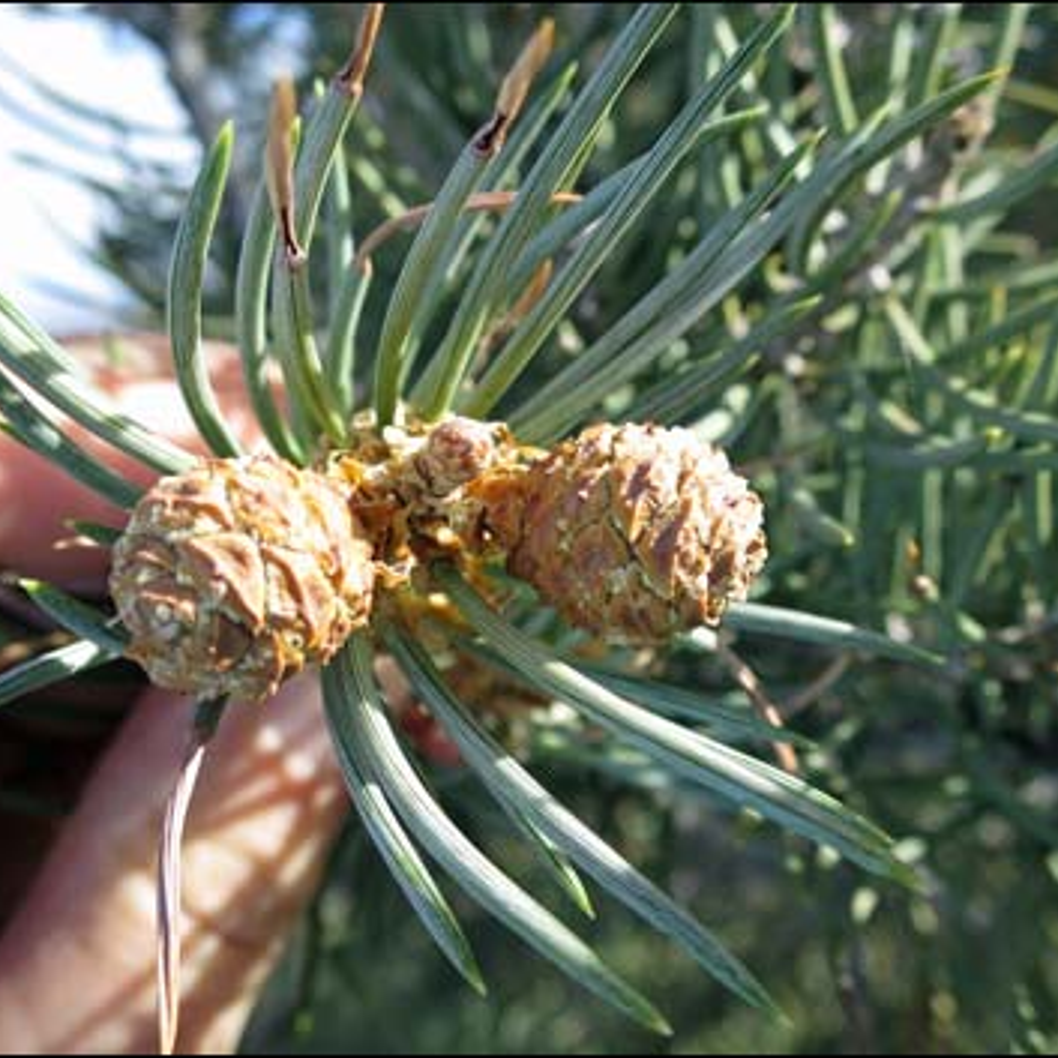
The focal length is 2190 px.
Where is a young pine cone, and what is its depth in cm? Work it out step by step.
Pixel: (633, 531)
Edge pixels: (493, 514), (762, 546)
Size in the image = sqrt((762 - 493)^2 + (546 - 514)^2) = 271 px
Physical size ≈ 1.7 cm
Distance = focal length * physical size / size in the image = 2190 * 1.7 / 271 = 13.7 cm
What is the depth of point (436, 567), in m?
0.148
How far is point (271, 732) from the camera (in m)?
0.195
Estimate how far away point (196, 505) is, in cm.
13.3
